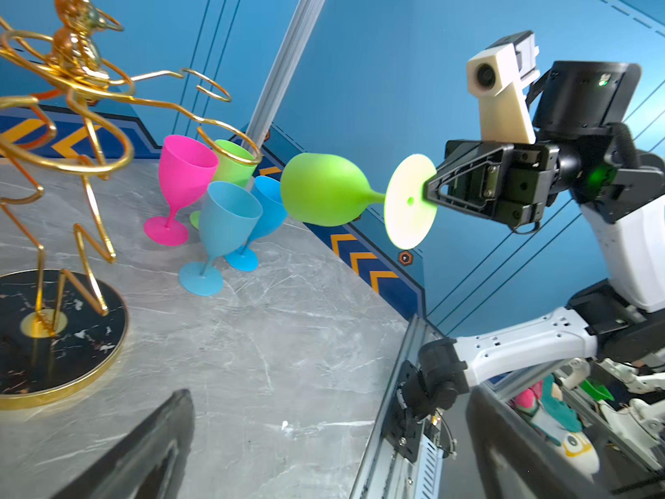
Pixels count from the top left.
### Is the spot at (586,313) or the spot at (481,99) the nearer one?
the spot at (481,99)

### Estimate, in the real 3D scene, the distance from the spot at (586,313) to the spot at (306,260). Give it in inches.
about 21.4 inches

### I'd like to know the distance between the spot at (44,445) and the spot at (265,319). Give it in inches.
about 11.6 inches

